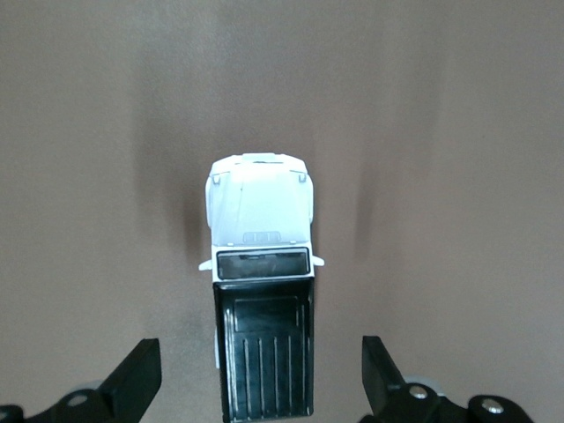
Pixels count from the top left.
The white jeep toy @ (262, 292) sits 14.6 cm from the camera.
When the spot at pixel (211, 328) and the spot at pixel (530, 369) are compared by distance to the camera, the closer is the spot at pixel (211, 328).
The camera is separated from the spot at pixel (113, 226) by 18.0 cm.
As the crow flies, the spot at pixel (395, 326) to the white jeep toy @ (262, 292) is 10.8 cm.
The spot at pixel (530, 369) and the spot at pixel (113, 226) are 28.0 cm apart.
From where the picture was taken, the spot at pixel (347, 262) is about 19.9 cm away.
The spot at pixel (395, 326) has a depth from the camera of 21.2 cm.
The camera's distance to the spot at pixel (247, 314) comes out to 14.6 cm.
